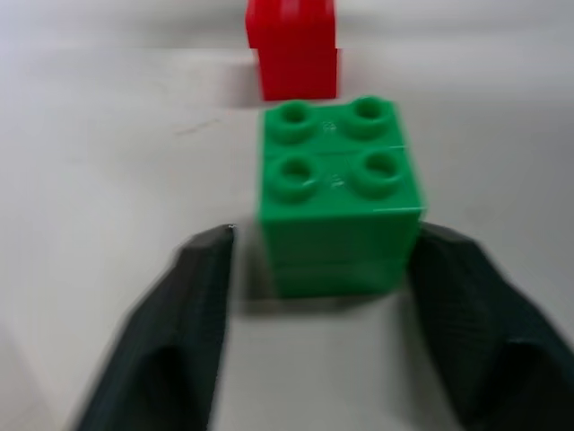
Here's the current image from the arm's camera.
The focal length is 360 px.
Is the green cube @ 338,193 less than 3.9 centimetres from the camera? No.
Can you tell how far the point at 217,273 is from the camera? 8.5 centimetres.
What's the camera's distance to the point at 459,285? 7.4 centimetres.
